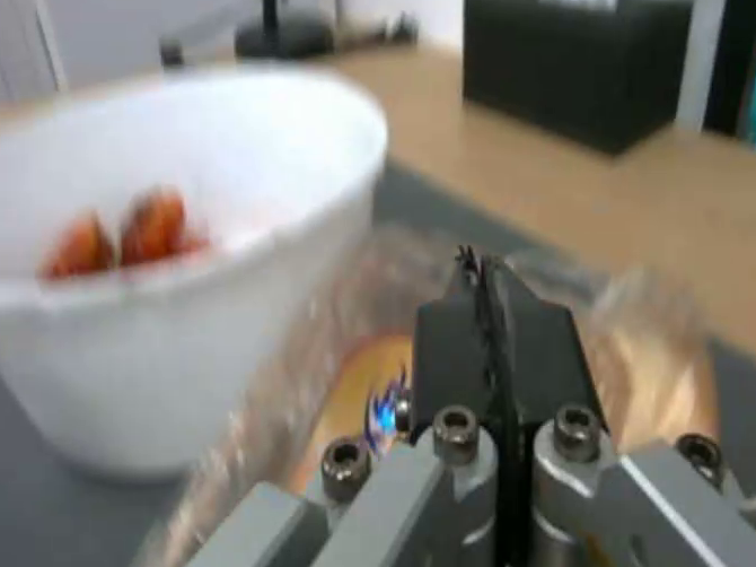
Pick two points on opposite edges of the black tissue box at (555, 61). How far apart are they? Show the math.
Real span ≈ 23.3 cm
Edges: (463, 48), (680, 79)
Span in the image = √((680 - 463)² + (79 - 48)²) = 219 px
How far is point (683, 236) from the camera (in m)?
0.421
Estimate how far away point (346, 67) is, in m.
0.746
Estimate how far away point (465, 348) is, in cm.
11.5
